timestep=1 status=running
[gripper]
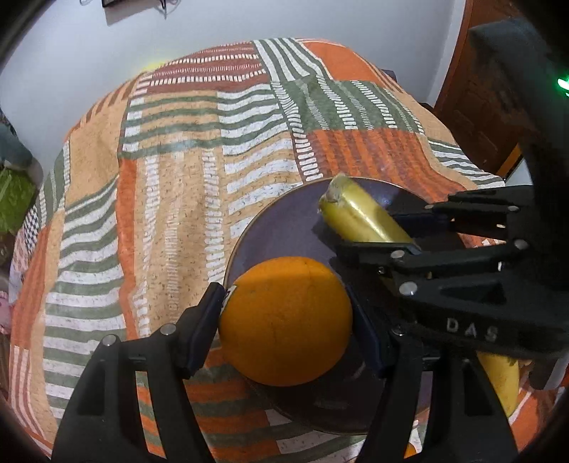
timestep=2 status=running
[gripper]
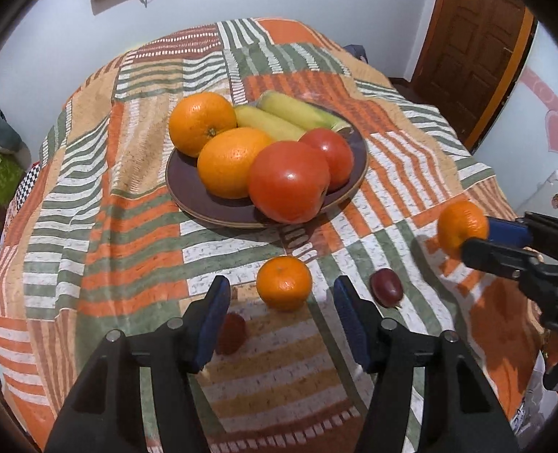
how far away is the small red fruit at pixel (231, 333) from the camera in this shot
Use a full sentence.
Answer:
In this image, the depth of the small red fruit at pixel (231, 333) is roughly 11.9 cm.
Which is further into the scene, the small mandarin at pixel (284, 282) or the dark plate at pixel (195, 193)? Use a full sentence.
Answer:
Of the pair the small mandarin at pixel (284, 282) and the dark plate at pixel (195, 193), the one farther out is the dark plate.
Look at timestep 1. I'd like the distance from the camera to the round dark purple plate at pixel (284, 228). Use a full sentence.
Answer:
The distance from the camera to the round dark purple plate at pixel (284, 228) comes out to 15.4 cm.
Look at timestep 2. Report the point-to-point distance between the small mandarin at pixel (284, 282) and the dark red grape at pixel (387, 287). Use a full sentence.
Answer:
The actual distance between the small mandarin at pixel (284, 282) and the dark red grape at pixel (387, 287) is close to 6.7 cm.
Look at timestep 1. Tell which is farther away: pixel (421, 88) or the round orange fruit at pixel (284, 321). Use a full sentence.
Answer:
Out of pixel (421, 88) and the round orange fruit at pixel (284, 321), the one further from the camera is pixel (421, 88).
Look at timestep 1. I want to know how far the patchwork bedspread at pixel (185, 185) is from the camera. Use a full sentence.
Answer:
Seen from the camera, the patchwork bedspread at pixel (185, 185) lies at a depth of 18.7 cm.
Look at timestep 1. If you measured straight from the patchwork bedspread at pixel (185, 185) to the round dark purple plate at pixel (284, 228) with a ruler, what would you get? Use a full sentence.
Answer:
Going straight from the patchwork bedspread at pixel (185, 185) to the round dark purple plate at pixel (284, 228) covers 10.7 cm.
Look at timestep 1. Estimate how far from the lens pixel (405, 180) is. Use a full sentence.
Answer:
Relative to the camera, pixel (405, 180) sits at a depth of 21.1 cm.
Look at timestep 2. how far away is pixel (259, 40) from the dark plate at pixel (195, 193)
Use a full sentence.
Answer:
The distance of the dark plate at pixel (195, 193) from pixel (259, 40) is about 37.4 cm.
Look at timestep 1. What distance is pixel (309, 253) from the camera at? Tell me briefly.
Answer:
Pixel (309, 253) is at a depth of 14.8 cm.
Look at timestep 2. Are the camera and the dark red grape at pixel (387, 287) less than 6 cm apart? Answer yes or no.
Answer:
No
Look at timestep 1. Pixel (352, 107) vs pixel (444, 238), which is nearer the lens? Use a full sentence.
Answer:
Comparing pixel (352, 107) with pixel (444, 238), the nearer to the camera is pixel (444, 238).
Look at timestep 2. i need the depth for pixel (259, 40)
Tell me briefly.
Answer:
Along the camera's viewing axis, pixel (259, 40) is 32.8 cm out.
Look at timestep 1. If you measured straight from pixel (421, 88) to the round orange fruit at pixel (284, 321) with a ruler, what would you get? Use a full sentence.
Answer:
Pixel (421, 88) and the round orange fruit at pixel (284, 321) are 212.3 cm apart.
